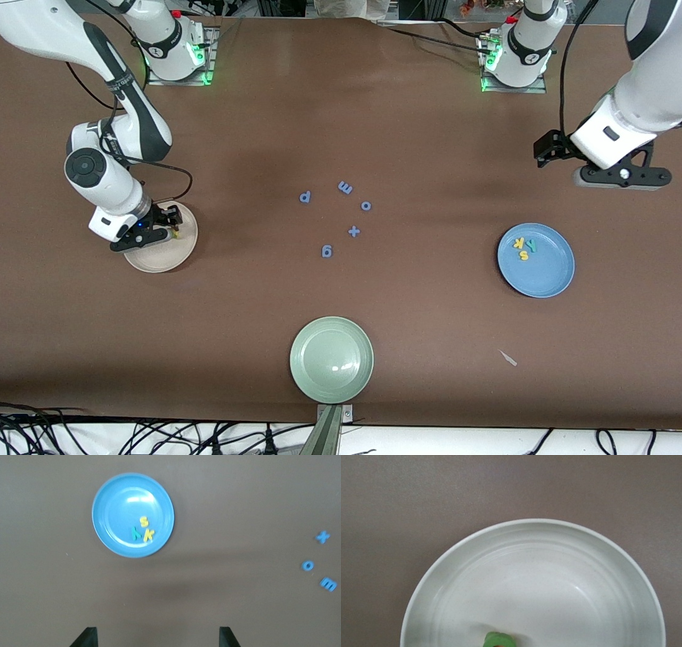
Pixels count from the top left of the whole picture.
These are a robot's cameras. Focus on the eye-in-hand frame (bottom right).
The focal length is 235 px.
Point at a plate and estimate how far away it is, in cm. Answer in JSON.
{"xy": [575, 588], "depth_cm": 19.1}
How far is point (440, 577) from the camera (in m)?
0.17
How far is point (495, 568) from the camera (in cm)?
18.6
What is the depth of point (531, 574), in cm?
18.9
